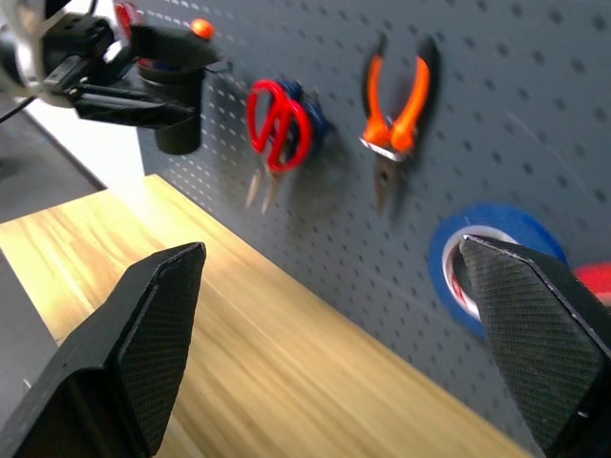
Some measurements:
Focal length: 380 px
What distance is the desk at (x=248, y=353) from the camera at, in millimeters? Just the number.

454

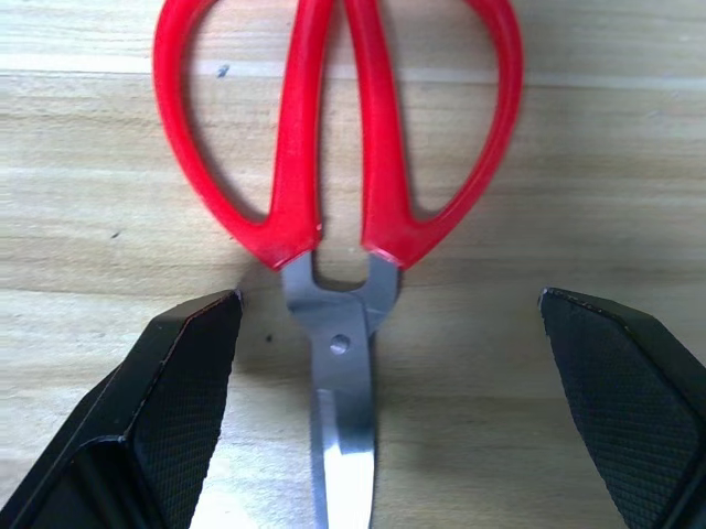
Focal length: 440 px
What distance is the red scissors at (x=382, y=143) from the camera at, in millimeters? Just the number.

102

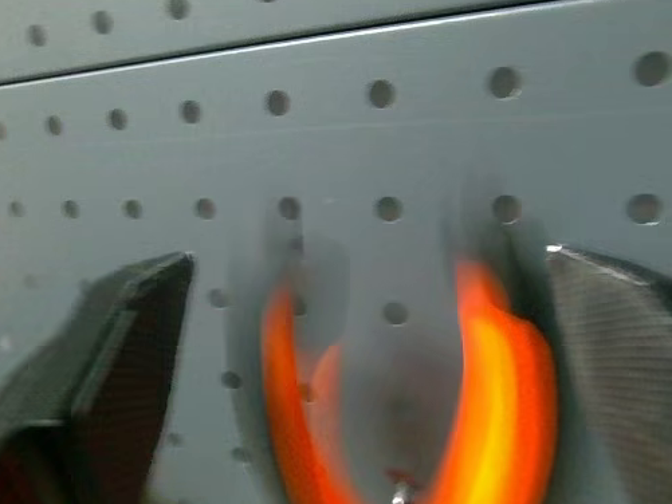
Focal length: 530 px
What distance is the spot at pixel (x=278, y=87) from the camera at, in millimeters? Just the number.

117

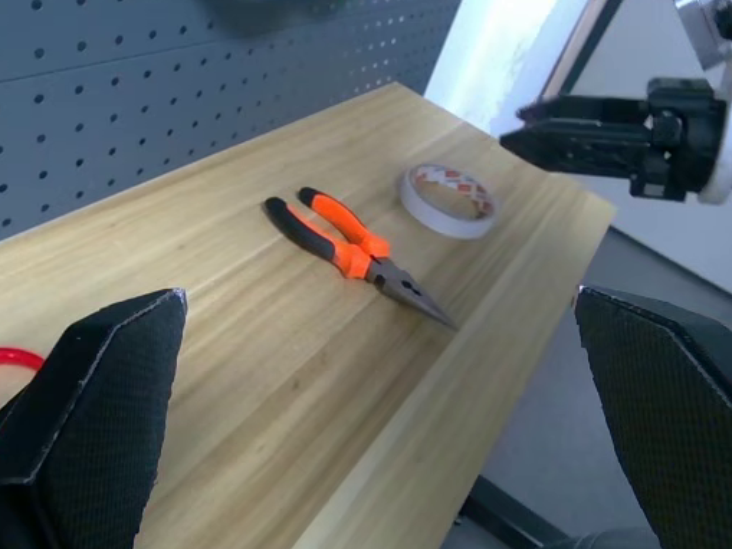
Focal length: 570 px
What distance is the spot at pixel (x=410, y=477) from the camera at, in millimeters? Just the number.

303

